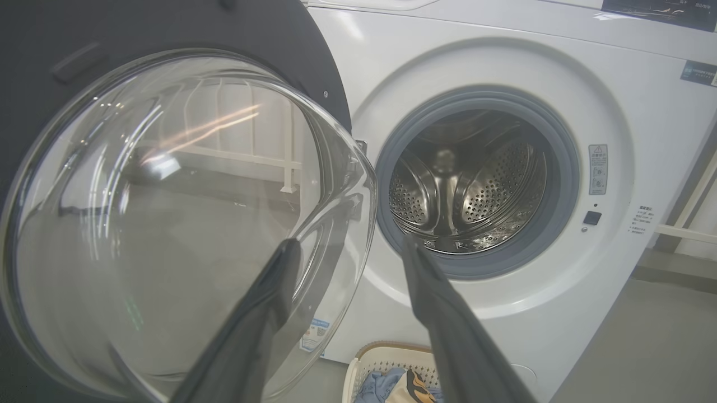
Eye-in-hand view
Query: If you measured from the camera, how much farther would pixel (536, 145) be than pixel (474, 375)? Tell me briefly.
Result: By about 35.7 centimetres.
Query: Need depth of the white washing machine located at (503, 62) from the camera. Tell me briefly.
Result: Roughly 37.7 centimetres from the viewpoint.
Query: What is the depth value of pixel (639, 293)? Answer in a sentence.
Result: It's about 103.4 centimetres away.
